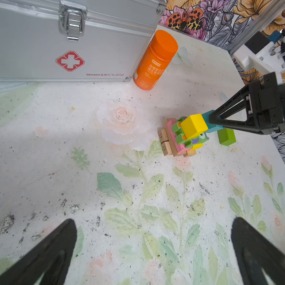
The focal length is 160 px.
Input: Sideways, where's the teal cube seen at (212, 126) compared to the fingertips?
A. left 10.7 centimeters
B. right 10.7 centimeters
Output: B. right 10.7 centimeters
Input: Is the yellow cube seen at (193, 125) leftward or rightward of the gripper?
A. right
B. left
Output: A. right
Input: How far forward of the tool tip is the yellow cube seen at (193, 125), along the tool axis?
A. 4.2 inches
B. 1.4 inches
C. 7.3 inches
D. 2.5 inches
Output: C. 7.3 inches
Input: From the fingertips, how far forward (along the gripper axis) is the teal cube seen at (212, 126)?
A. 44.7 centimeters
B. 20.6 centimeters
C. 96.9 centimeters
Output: B. 20.6 centimeters
